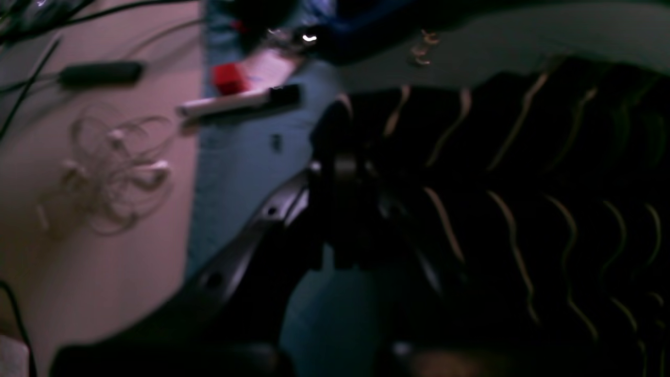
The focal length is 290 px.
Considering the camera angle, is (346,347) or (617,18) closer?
(346,347)

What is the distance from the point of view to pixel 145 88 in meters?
0.369

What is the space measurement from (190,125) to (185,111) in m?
0.016

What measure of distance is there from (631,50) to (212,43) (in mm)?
511

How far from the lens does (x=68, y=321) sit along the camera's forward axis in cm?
25.3

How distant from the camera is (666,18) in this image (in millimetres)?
328

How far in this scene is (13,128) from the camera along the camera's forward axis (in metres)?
0.367

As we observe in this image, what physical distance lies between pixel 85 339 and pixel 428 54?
45.2 cm

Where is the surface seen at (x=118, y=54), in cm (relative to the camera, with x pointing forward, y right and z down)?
(40.5, -32.2, -19.8)

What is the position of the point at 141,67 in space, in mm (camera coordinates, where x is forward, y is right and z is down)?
(383, -271, -168)

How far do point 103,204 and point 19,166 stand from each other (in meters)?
0.150

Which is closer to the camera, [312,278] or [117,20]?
[312,278]

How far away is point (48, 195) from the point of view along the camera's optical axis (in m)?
0.314

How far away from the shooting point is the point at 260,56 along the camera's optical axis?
368mm

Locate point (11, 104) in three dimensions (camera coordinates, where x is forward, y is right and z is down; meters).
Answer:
(0.388, -0.462, -0.123)

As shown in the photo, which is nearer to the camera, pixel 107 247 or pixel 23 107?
pixel 107 247

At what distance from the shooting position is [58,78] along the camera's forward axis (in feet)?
1.306

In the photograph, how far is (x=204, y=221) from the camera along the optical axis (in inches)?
11.02

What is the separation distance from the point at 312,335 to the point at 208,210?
15.7 centimetres

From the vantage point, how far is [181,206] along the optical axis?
0.950 ft

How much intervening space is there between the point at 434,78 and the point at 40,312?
1.515 ft
